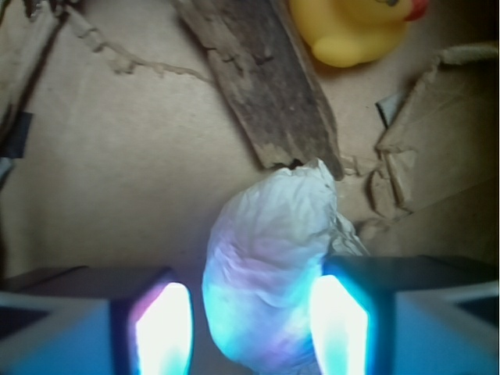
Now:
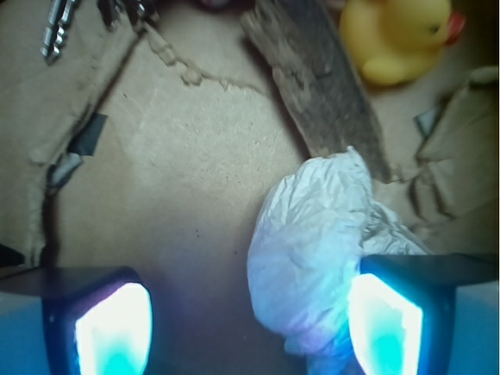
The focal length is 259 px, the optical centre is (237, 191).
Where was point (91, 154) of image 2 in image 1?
[22, 156]
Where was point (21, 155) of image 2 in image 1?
out of view
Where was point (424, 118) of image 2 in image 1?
[386, 104]
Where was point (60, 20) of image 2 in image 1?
out of view
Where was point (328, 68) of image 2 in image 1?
[269, 51]
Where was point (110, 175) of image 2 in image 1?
[44, 178]
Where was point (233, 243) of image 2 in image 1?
[178, 244]
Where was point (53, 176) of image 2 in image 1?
out of view
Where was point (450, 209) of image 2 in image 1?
[407, 204]
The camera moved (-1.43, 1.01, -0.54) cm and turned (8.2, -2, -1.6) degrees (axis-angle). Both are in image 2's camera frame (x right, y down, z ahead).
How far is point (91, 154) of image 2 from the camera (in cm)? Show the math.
In image 1: (22, 156)
Lens distortion: too large to triangulate
Depth by eye ~ 7.9 cm
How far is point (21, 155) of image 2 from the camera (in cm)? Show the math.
In image 1: out of view, so can't triangulate
Depth by eye ~ 7.6 cm
